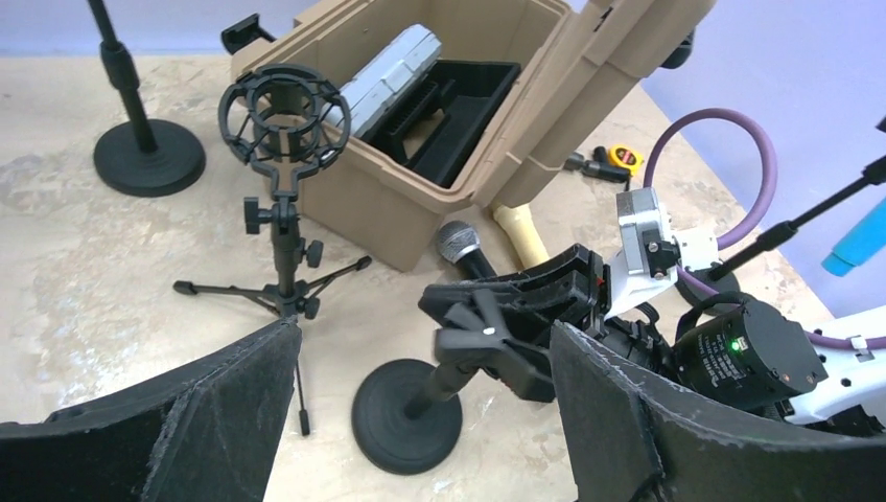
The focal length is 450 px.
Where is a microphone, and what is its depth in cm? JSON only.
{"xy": [460, 250], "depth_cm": 52.6}
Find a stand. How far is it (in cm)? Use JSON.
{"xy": [148, 157], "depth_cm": 50.0}
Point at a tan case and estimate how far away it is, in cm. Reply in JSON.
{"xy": [585, 56], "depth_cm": 24.7}
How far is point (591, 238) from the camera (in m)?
0.651
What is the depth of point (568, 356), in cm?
12.5
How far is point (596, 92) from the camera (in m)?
0.269
